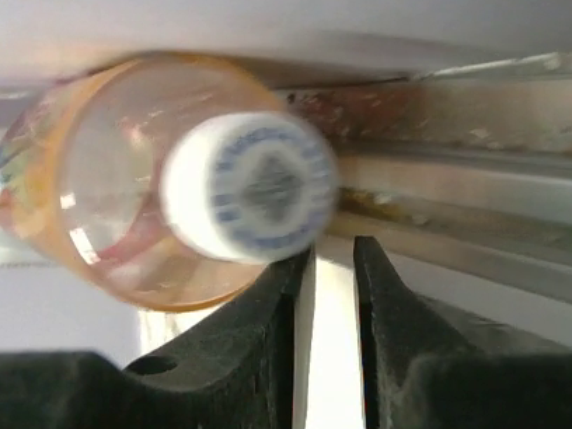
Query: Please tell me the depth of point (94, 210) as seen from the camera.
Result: Estimated at 6 in.
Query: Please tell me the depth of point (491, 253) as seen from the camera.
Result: Estimated at 6 in.
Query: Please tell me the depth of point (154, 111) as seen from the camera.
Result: Estimated at 6 in.
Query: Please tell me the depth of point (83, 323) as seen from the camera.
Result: Estimated at 14 in.
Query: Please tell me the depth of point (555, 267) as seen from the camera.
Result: Estimated at 5 in.
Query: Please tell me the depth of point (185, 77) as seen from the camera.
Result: Estimated at 6 in.
